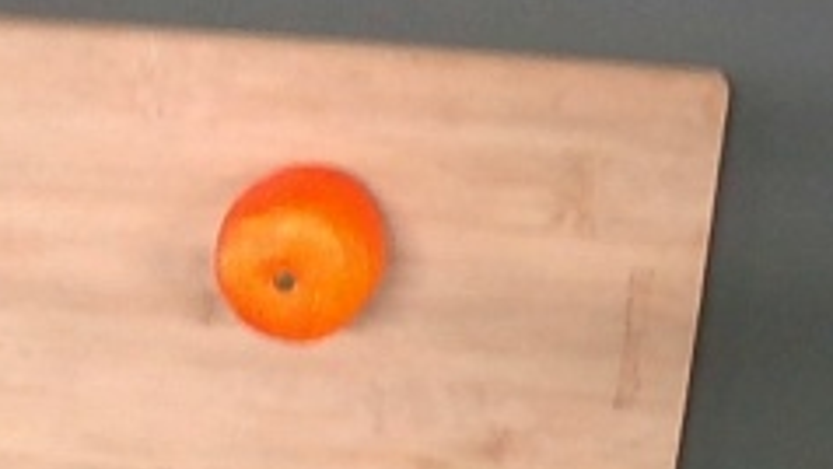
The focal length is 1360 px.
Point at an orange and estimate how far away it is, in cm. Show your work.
Pixel: (299, 253)
Edge pixels: (215, 255), (390, 255)
Span in the image = 390 - 215 = 175 px
Real span ≈ 7.0 cm
Depth = focal length × real span / span in the image = 1360 × 7.0 / 175 = 54.4 cm
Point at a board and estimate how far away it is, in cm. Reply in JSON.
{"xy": [481, 369], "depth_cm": 59.6}
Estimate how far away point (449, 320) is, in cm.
59.0
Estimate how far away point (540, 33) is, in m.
0.562
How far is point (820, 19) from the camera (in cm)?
55.4
